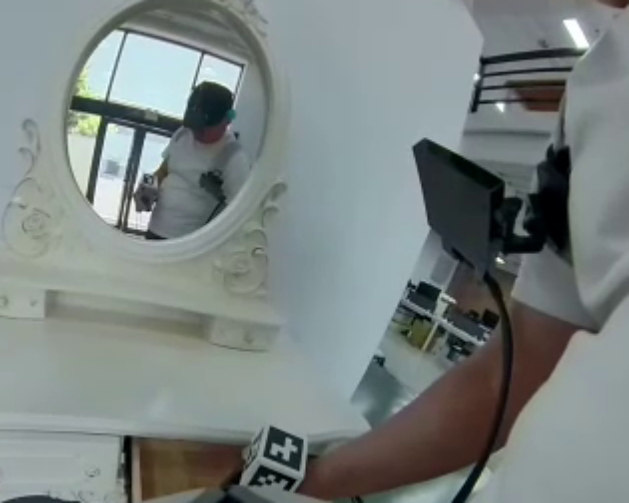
pixel of the white dressing table = (x=66, y=388)
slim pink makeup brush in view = No.
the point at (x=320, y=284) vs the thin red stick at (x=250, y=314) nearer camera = Not in frame.
the point at (x=224, y=184) depth (from camera) (inches) = 30
